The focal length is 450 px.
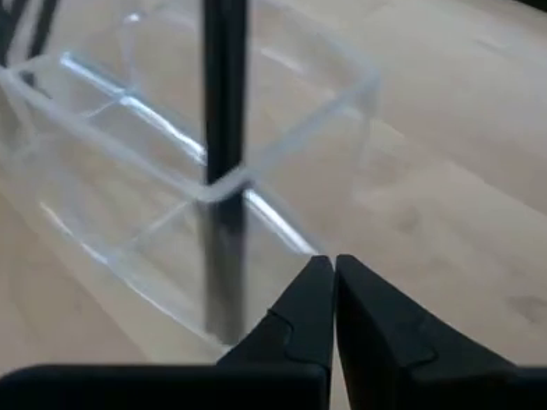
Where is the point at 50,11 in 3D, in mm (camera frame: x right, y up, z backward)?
(-82, 72, -167)

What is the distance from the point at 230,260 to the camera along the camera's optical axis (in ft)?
0.530

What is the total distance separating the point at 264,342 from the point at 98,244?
0.119 m

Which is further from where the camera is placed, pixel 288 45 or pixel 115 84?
pixel 288 45

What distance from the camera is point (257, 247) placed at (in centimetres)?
16.5

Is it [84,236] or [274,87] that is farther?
[274,87]

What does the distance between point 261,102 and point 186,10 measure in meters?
0.098

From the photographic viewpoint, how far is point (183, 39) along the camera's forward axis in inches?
9.94

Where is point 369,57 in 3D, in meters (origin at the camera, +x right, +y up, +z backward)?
(0.052, 0.080, -0.243)

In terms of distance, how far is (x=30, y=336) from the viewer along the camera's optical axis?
14.4 cm

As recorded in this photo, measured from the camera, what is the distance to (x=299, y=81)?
9.04 inches

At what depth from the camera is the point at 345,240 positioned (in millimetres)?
169

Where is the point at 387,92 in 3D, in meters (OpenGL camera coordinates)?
(0.057, 0.056, -0.225)

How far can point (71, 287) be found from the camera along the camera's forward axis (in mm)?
155

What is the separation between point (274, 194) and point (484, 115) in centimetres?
11.4

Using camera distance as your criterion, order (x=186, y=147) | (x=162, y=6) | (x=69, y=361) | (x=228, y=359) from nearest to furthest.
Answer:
(x=228, y=359)
(x=69, y=361)
(x=186, y=147)
(x=162, y=6)

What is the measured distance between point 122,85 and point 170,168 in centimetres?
6.6

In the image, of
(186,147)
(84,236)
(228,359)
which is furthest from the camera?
(186,147)

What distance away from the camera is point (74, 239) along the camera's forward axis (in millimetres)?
167

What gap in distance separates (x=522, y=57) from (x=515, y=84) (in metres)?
0.028

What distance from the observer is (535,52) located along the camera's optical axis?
25.0cm

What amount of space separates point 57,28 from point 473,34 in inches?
9.48

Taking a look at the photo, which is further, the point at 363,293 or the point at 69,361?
the point at 69,361
